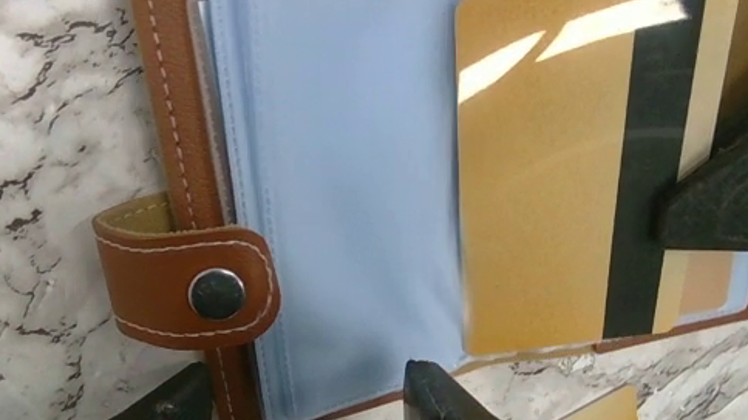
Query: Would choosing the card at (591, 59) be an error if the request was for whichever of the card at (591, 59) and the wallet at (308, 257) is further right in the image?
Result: no
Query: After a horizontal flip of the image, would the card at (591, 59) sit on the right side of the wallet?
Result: no
